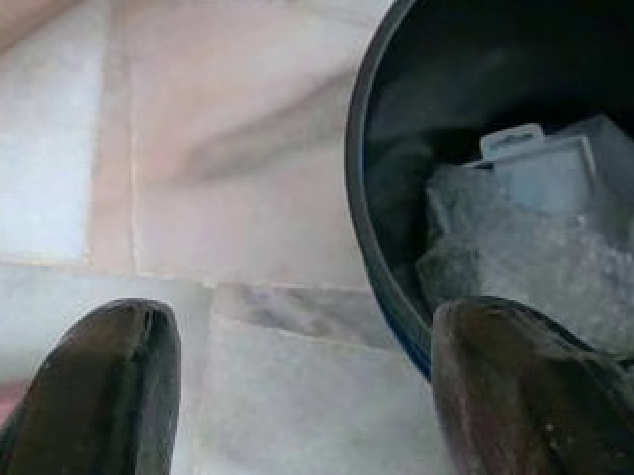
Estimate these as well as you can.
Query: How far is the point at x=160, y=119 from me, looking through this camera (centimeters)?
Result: That's 75.4 cm.
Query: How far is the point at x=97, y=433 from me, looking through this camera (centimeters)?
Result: That's 6.6 cm.
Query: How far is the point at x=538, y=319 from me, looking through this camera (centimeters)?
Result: That's 8.9 cm.
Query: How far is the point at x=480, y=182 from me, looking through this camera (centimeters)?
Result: That's 62.2 cm.
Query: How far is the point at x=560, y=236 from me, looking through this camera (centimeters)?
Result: That's 56.1 cm.
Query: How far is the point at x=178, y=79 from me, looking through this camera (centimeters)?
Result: That's 76.1 cm.
